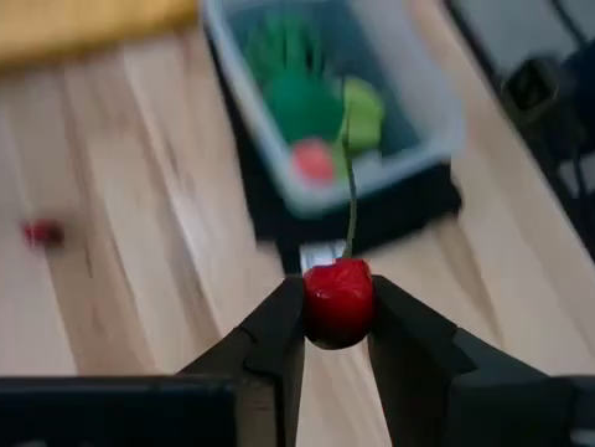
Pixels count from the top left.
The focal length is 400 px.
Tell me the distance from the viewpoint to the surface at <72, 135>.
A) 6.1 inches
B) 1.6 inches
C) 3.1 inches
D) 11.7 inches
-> D)
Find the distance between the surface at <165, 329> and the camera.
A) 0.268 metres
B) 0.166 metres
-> A)
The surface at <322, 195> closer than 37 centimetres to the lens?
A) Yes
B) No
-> A)
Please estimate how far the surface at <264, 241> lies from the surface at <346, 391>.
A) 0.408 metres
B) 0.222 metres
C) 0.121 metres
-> C)
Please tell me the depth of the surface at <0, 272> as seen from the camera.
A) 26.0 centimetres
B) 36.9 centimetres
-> A)
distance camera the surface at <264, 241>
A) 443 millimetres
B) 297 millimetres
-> B)
